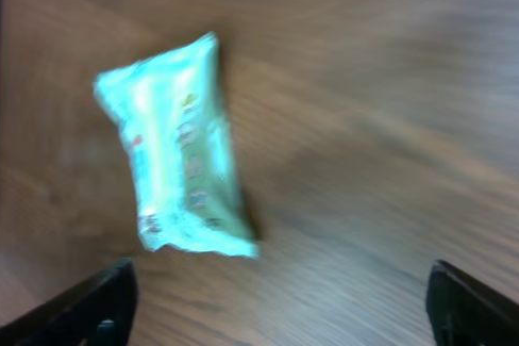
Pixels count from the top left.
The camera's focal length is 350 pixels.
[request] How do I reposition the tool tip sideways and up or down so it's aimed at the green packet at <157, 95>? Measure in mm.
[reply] 69 mm to the left / 21 mm up.
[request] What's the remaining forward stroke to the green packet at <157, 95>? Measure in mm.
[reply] 114 mm.
